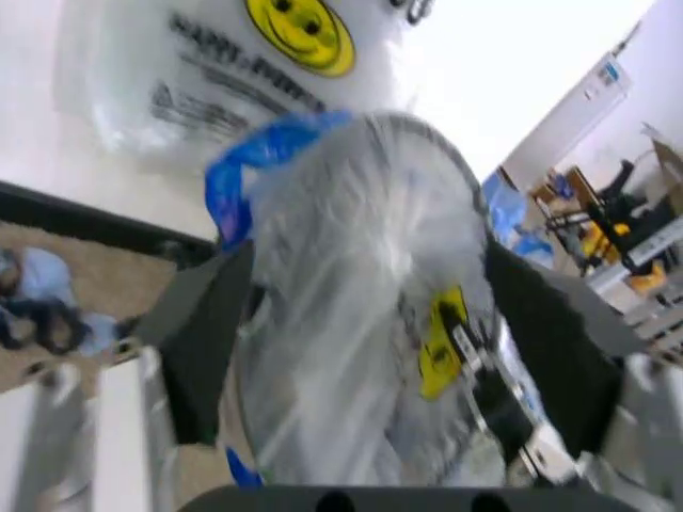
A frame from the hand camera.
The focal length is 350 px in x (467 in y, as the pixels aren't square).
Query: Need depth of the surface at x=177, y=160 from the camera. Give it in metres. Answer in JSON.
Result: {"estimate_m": 0.410}
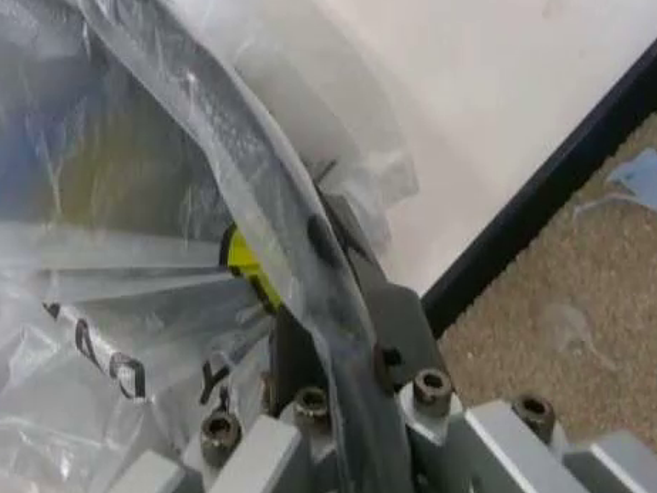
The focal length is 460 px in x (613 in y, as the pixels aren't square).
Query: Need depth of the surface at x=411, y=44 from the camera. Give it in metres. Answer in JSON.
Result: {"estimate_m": 0.368}
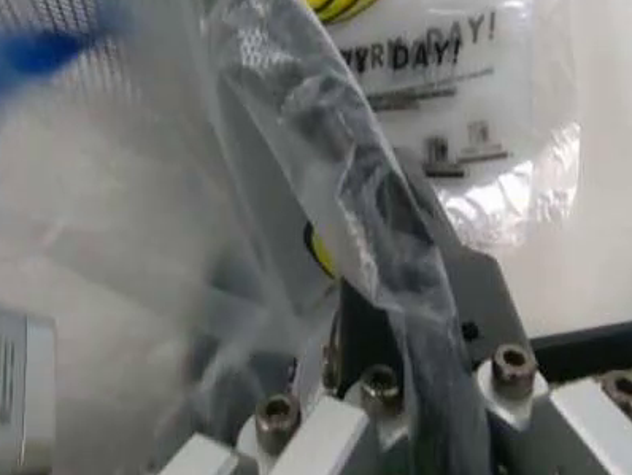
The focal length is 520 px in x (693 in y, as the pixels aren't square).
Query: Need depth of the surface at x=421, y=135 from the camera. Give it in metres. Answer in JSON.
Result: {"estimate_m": 0.401}
